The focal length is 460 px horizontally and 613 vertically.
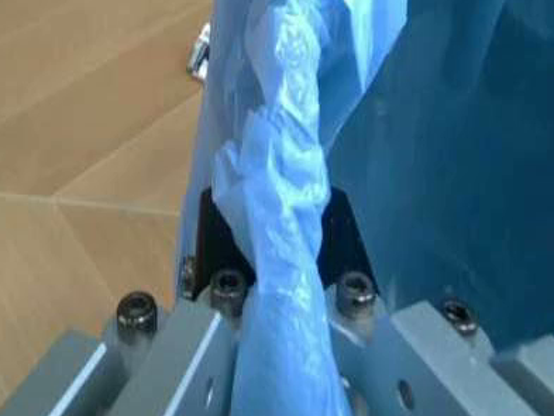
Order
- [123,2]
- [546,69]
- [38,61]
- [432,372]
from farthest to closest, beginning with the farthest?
[123,2] → [38,61] → [546,69] → [432,372]

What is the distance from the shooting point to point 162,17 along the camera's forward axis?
80.0 centimetres

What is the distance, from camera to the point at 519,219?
225mm

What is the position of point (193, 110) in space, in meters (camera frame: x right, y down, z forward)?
(-0.125, -0.109, 0.673)

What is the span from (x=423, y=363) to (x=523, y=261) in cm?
17.5

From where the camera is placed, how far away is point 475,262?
0.241m

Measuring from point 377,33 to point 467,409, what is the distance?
7.1 centimetres

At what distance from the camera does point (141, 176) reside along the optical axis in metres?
0.628

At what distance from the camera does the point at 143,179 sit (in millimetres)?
627

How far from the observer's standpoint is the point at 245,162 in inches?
3.77

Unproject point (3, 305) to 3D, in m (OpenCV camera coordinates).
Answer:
(-0.321, 0.086, 0.511)

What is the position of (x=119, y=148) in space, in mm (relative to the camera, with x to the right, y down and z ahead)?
(-230, -65, 645)

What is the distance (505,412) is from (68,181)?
623 millimetres

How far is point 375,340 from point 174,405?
0.042 m

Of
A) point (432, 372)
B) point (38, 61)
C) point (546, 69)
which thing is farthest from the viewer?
point (38, 61)

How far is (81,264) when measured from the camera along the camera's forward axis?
55.2cm

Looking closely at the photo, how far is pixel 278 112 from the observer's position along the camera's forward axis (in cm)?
9.5

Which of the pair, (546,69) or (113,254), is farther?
(113,254)

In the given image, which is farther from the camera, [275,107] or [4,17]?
[4,17]

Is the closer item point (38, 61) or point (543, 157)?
point (543, 157)

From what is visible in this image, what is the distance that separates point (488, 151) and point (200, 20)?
0.665m

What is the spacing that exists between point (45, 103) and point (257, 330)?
68.8cm

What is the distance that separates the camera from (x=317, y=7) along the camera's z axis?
0.104 metres
